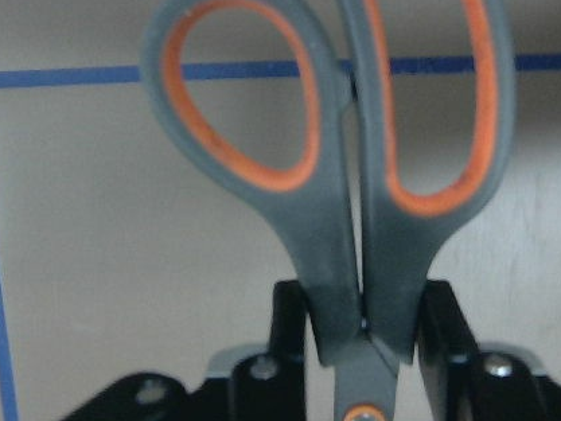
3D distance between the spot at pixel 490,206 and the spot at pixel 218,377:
11.8 inches
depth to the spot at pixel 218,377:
4.5 inches
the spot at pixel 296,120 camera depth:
14.5 inches
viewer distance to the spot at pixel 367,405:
6.1 inches
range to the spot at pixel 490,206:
14.8 inches
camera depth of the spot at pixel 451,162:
14.6 inches
